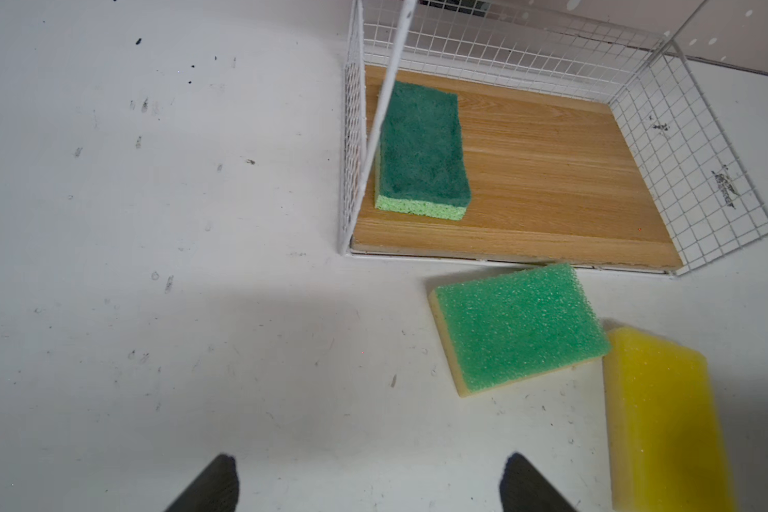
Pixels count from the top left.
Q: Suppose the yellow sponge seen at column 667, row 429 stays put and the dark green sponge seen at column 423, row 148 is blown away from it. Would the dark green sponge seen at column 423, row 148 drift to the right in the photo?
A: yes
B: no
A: B
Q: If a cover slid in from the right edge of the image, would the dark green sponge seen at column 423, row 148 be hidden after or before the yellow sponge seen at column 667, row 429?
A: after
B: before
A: A
